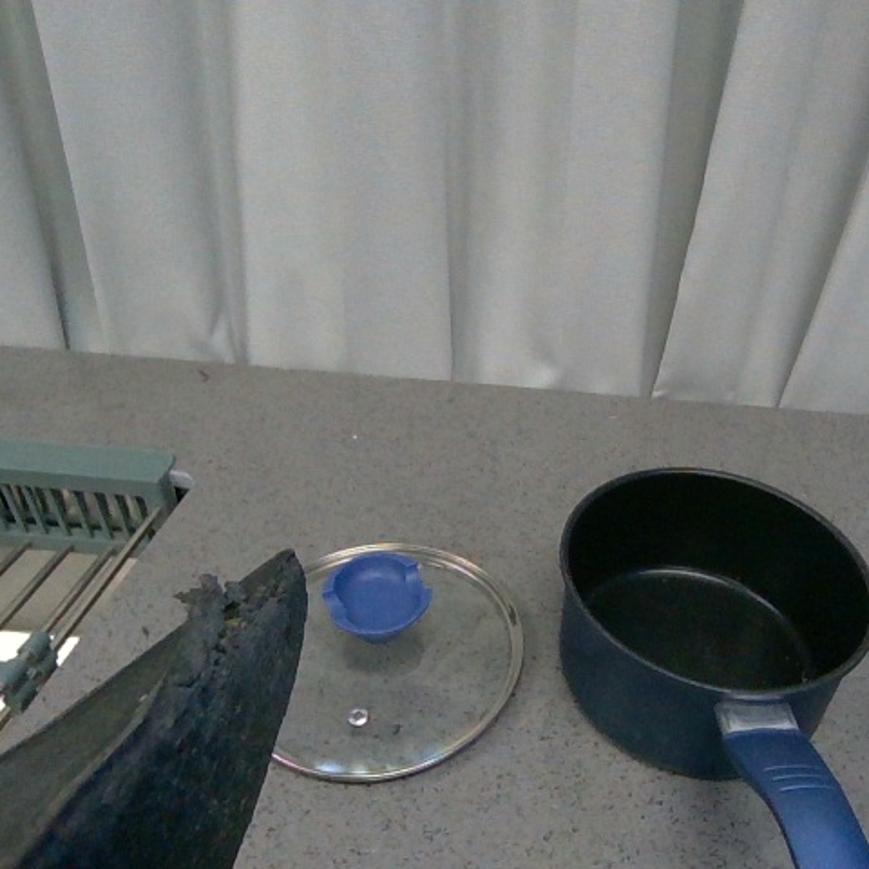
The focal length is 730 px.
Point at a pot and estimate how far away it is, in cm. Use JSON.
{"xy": [723, 607], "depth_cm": 47.4}
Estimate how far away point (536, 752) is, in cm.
38.5
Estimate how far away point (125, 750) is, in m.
0.064
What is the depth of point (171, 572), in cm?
48.5
